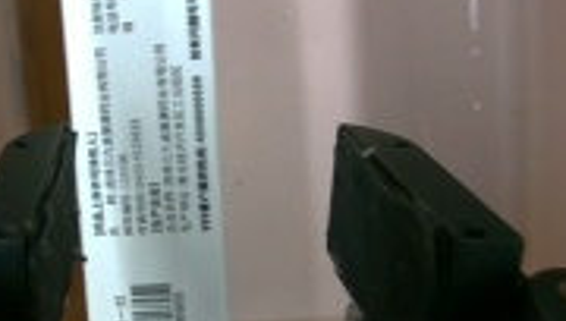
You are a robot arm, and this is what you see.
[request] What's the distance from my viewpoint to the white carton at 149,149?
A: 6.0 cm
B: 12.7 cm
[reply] B: 12.7 cm
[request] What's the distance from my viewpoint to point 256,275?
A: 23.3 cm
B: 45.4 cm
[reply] A: 23.3 cm
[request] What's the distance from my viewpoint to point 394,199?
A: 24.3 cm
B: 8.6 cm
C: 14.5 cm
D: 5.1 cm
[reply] B: 8.6 cm
